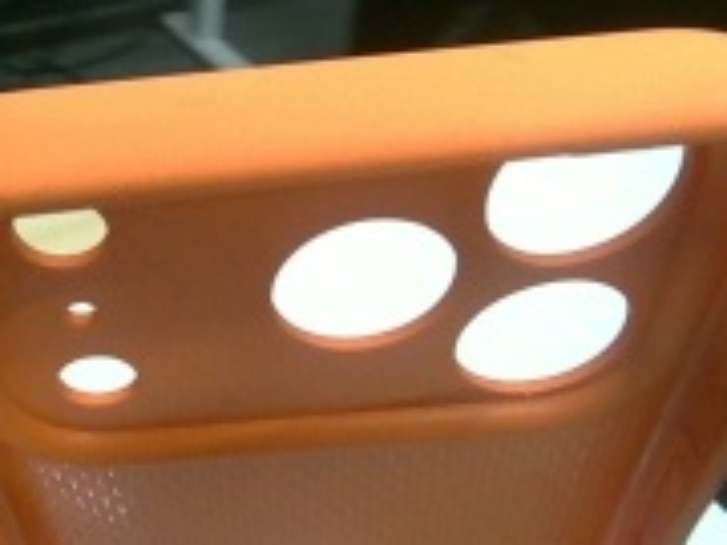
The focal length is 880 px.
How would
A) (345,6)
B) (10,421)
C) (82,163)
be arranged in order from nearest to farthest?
(82,163) → (10,421) → (345,6)

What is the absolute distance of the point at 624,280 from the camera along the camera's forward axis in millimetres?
81

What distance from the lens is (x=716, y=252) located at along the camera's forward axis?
0.079 m

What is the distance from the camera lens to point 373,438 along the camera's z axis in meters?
0.089

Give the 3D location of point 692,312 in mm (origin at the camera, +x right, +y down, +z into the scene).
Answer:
(29, 3, 84)

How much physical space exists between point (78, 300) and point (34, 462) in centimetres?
2.0

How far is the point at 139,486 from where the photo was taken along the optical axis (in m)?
0.088

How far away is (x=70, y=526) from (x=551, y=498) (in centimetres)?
5.1

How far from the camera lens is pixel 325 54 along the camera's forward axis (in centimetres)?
201.5

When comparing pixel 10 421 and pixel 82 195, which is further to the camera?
pixel 10 421

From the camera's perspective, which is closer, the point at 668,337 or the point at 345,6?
the point at 668,337

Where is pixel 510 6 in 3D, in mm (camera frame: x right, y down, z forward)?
(251, -464, 1545)

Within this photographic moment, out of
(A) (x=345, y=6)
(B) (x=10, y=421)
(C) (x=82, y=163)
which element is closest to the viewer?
(C) (x=82, y=163)

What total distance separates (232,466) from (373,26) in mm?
1702

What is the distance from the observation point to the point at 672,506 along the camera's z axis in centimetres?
9.5

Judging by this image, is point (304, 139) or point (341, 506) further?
point (341, 506)

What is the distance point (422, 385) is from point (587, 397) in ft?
0.054

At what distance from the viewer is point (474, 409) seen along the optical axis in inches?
3.52

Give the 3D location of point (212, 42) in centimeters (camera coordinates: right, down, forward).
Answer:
(-34.0, -51.8, 191.8)

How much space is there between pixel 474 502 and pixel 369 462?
0.046 ft

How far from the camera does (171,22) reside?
197.1 cm

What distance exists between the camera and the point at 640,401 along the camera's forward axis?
0.091 metres
